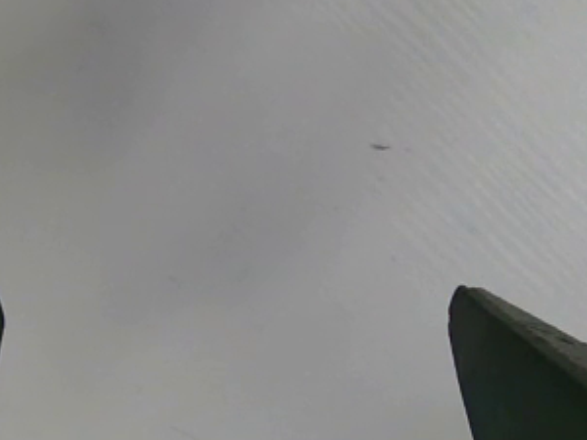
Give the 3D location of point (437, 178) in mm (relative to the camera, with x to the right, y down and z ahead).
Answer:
(56, -16, 310)

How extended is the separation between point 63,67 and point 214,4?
0.071 meters

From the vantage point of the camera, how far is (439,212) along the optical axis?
31.6 centimetres

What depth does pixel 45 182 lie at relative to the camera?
0.337m

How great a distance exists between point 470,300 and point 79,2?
0.220 m

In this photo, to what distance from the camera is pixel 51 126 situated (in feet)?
1.063

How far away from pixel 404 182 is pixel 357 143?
25 millimetres

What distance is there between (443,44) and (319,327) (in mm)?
136

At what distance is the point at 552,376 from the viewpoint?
0.106 m

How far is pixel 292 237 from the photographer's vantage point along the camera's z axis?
1.086ft

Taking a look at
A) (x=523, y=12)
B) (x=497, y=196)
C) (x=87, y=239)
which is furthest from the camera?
(x=87, y=239)

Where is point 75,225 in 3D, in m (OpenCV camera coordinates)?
(-0.100, 0.003, 0.344)

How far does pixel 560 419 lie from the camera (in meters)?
0.104

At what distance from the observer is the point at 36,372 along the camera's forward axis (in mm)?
385

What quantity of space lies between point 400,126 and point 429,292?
0.075 meters

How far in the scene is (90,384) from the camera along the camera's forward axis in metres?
0.383

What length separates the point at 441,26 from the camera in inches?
11.20

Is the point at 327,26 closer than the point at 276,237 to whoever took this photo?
Yes

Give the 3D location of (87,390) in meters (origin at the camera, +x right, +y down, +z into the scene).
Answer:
(-0.106, 0.087, 0.385)

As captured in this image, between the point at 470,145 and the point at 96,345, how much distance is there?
0.200 metres

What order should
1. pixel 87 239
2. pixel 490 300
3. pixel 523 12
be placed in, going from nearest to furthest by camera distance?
pixel 490 300 < pixel 523 12 < pixel 87 239

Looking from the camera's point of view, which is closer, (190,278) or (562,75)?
(562,75)

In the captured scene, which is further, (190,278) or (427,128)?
(190,278)
